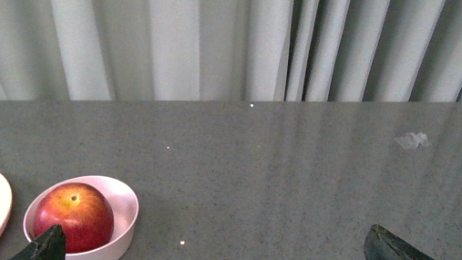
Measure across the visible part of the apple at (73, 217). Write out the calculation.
Real size ~ 7.7 cm
Endpoints: (35, 217), (113, 217)
Apparent size = 113 - 35 = 78 px
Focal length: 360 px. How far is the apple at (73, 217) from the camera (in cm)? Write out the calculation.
Distance from the camera = focal length * real size / apparent size = 360 * 7.7 / 78 = 35.5 cm
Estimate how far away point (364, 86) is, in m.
0.684
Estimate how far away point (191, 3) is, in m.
0.597
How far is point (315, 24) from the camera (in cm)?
63.0
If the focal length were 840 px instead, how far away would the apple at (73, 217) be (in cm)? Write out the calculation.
Distance from the camera = focal length * real size / apparent size = 840 * 7.7 / 78 = 82.9 cm
